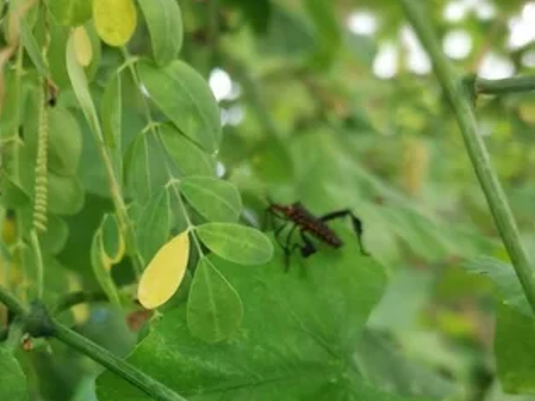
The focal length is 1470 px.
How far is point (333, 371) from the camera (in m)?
0.313
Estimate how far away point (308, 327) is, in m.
0.314
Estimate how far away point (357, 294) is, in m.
0.322
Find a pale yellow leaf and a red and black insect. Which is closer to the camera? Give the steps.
Pale yellow leaf: at (165, 272), depth ≈ 28.7 cm
Red and black insect: at (309, 228), depth ≈ 32.3 cm
Comparison: 28.7 < 32.3
Closer to the camera: pale yellow leaf
